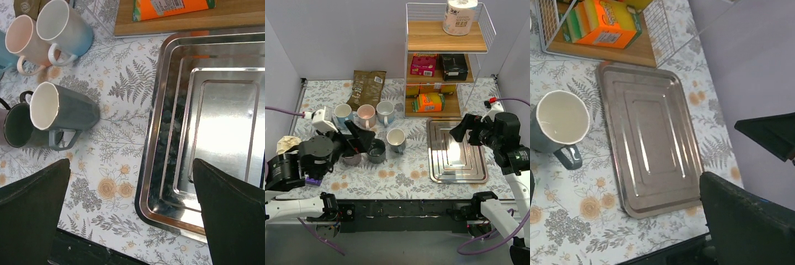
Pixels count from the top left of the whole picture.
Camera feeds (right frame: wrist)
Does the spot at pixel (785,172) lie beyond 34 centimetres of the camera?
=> Yes.
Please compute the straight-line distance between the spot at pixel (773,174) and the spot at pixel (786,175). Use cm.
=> About 3.5 centimetres.
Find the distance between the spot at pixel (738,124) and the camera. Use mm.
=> About 416 millimetres.
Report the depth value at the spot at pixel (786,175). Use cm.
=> About 80.0 centimetres.
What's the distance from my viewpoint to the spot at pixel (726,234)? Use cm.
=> About 11.8 centimetres.
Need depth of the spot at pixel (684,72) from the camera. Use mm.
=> About 824 millimetres.
